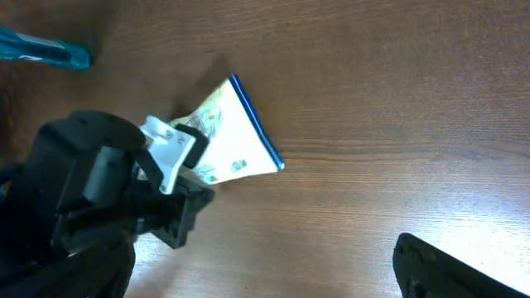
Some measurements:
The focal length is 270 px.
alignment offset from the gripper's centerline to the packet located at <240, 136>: left 3.1 cm, down 6.5 cm
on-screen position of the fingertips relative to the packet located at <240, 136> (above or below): below
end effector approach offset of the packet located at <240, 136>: 26.4 cm
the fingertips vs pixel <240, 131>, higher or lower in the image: lower
